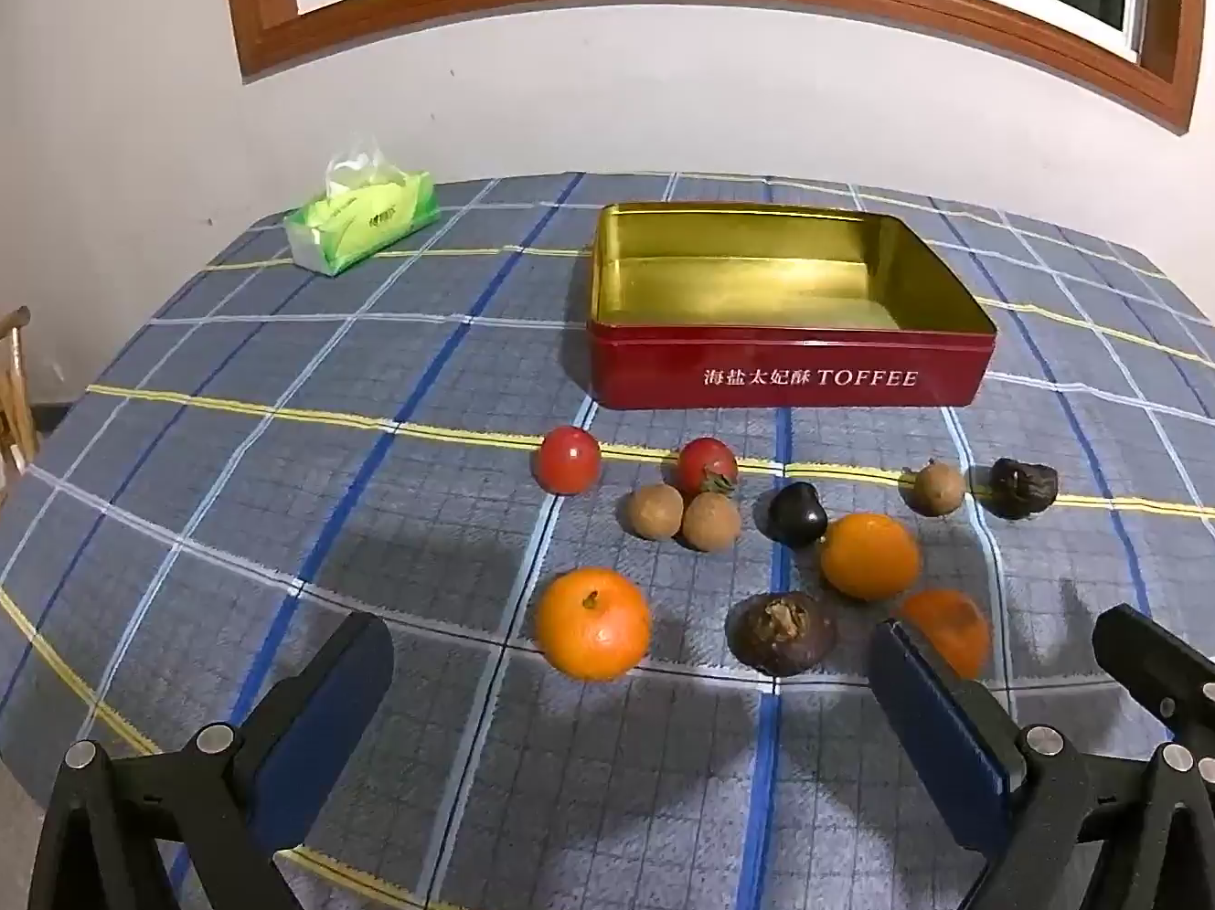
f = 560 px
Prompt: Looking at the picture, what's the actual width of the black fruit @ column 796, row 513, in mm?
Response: I'd put it at 24 mm.

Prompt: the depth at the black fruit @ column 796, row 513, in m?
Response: I'd say 0.22 m.

